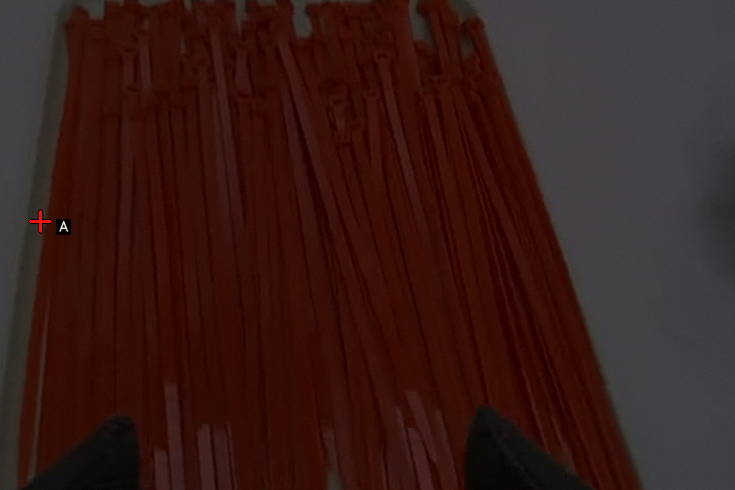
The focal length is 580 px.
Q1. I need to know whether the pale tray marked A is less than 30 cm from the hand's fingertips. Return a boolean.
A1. true

